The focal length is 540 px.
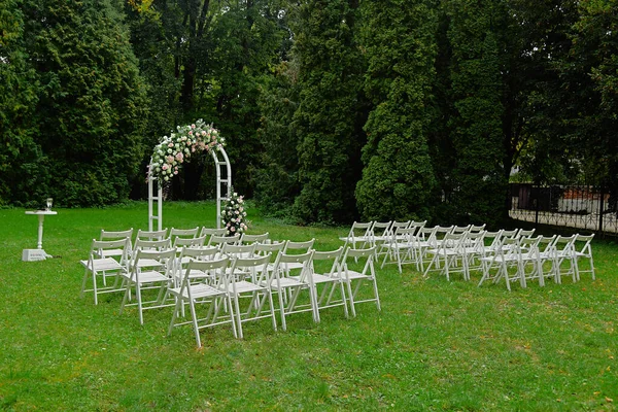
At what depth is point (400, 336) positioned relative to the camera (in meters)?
5.84

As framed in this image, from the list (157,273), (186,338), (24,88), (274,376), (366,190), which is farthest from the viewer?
(24,88)

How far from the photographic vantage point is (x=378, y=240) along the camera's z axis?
457 inches

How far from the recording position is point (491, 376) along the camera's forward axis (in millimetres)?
4730

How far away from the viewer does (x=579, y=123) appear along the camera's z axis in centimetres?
1488

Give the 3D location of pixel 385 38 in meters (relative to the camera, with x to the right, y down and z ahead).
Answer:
(2.34, -5.11, 16.56)

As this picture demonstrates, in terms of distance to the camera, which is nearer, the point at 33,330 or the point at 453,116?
the point at 33,330

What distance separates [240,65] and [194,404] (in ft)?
92.8

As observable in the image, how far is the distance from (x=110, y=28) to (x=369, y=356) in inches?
910

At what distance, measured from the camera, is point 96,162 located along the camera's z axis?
23625 mm

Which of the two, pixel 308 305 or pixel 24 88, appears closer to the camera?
pixel 308 305

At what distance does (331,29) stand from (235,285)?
1395 cm

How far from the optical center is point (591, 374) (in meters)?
4.82

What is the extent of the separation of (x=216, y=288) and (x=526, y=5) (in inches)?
580

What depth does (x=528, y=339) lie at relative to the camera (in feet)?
19.2

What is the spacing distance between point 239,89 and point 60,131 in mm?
10075

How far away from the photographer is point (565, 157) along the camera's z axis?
691 inches

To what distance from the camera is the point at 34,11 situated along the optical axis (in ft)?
74.5

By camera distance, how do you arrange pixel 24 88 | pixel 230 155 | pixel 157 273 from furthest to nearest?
pixel 230 155 → pixel 24 88 → pixel 157 273

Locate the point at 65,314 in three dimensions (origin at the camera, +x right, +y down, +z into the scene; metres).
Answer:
(-2.94, 1.31, 6.56)

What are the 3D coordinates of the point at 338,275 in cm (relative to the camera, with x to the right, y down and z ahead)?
(36, 86, 672)

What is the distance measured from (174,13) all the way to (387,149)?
18026 mm

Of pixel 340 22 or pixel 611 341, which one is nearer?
pixel 611 341
